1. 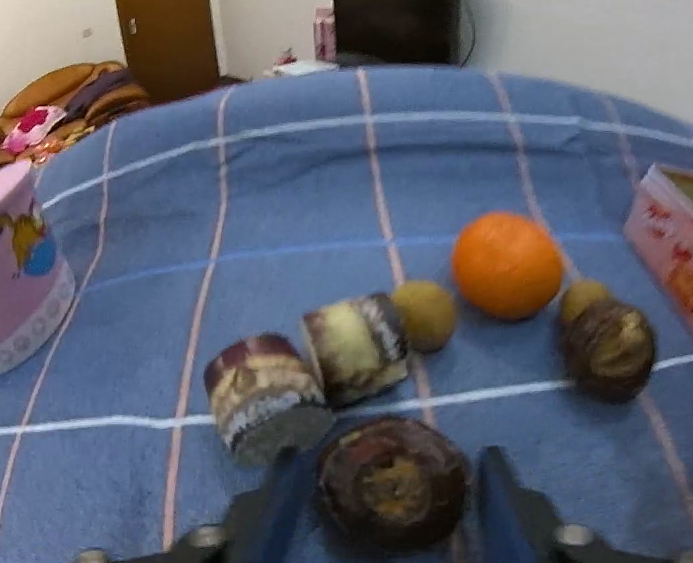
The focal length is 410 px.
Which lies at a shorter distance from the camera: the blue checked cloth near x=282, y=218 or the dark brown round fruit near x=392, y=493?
the dark brown round fruit
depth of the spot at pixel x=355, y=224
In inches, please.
8.5 inches
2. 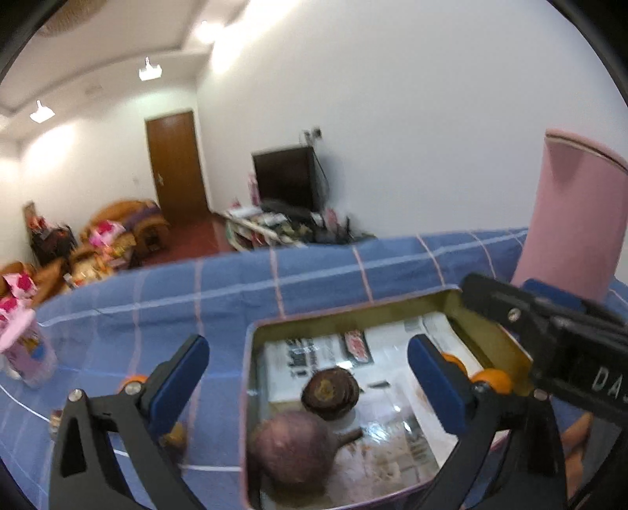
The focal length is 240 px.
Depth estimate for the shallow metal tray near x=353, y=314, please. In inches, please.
8.0 inches
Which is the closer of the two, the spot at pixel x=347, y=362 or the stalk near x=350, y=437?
the stalk near x=350, y=437
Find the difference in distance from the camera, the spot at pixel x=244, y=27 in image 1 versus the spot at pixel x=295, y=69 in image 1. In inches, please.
44.3 inches
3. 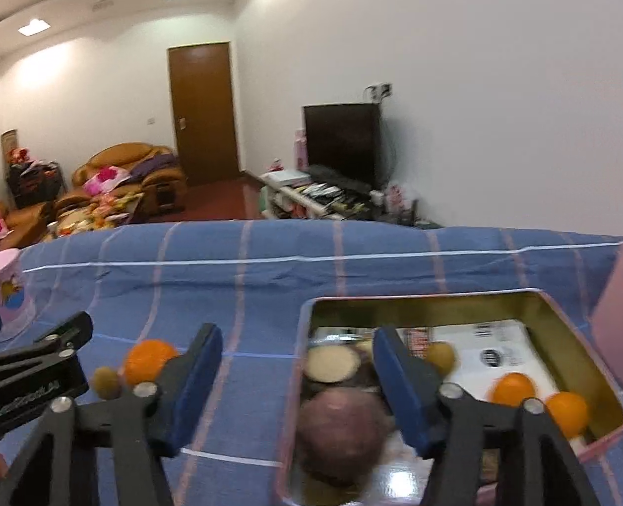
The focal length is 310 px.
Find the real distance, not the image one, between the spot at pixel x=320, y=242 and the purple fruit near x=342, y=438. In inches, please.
7.4 inches
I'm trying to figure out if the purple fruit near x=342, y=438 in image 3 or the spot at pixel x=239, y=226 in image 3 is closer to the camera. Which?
the purple fruit near x=342, y=438 in image 3
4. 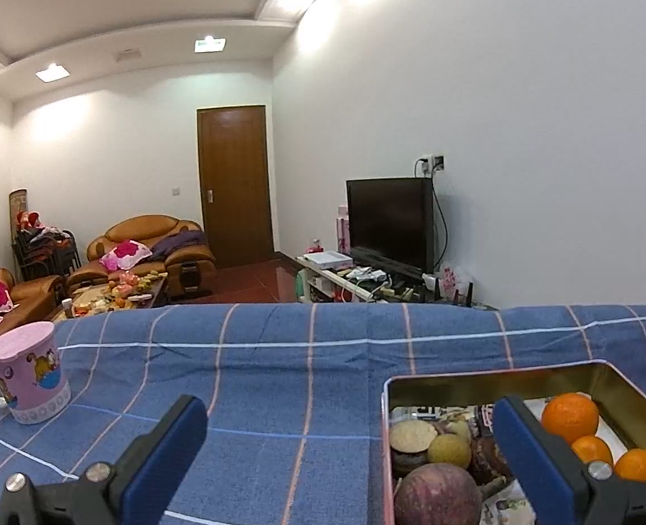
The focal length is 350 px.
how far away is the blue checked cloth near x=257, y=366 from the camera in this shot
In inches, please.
11.8 inches
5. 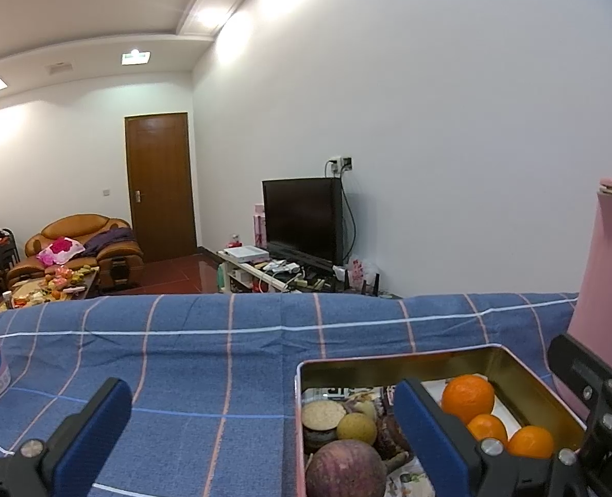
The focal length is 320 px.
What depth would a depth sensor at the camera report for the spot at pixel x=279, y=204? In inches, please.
78.8 inches
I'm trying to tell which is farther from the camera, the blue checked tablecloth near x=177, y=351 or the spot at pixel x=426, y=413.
the blue checked tablecloth near x=177, y=351
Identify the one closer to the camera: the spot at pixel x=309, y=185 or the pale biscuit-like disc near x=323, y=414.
the pale biscuit-like disc near x=323, y=414
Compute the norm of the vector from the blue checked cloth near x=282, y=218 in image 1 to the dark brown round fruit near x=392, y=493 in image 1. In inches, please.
6.4 inches
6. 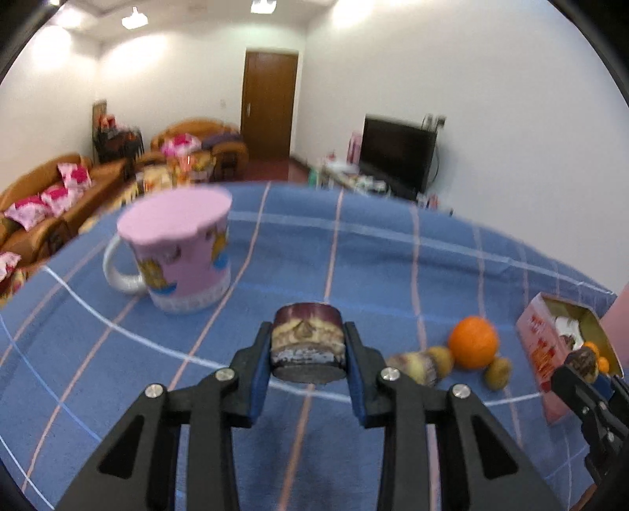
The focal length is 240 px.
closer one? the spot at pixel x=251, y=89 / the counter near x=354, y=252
the counter near x=354, y=252
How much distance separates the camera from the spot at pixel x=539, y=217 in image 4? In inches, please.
42.8 inches
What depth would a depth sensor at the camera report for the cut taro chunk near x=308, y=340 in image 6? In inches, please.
3.7 inches
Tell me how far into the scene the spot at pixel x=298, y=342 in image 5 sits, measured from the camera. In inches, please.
11.4 inches
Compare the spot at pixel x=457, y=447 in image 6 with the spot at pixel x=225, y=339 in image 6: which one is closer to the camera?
the spot at pixel x=457, y=447 in image 6
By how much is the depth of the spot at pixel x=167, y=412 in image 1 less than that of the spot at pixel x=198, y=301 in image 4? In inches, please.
117.4 inches
